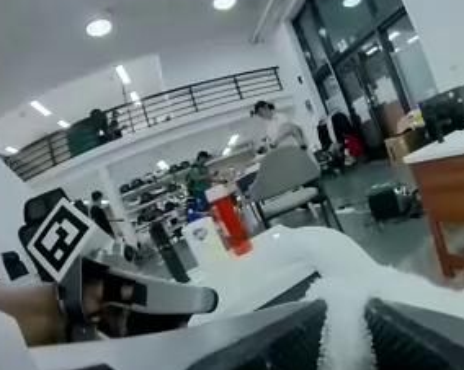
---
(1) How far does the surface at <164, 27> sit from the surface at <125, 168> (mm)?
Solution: approximately 3662mm
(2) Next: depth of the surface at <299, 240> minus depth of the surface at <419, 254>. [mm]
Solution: approximately -510mm
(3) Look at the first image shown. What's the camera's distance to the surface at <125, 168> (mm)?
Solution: approximately 6512mm
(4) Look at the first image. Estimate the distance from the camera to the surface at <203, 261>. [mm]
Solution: approximately 738mm
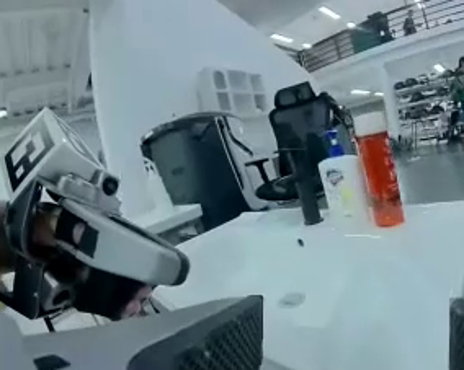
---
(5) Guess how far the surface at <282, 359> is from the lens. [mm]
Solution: approximately 203mm
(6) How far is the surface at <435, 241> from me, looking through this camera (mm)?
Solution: approximately 265mm
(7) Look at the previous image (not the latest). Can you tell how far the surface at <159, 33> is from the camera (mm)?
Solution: approximately 6287mm
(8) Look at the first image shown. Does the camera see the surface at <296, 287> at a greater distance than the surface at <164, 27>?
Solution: no
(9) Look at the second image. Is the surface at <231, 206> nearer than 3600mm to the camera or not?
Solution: yes
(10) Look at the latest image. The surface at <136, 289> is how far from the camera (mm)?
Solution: approximately 207mm
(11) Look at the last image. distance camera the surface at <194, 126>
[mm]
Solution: approximately 1790mm
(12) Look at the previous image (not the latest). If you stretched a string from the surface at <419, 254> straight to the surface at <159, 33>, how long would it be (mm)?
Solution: approximately 7426mm
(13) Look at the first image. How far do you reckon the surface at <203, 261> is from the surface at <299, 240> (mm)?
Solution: approximately 348mm
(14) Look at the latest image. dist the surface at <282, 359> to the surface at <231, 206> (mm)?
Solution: approximately 1689mm
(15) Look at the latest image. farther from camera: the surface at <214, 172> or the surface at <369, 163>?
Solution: the surface at <214, 172>
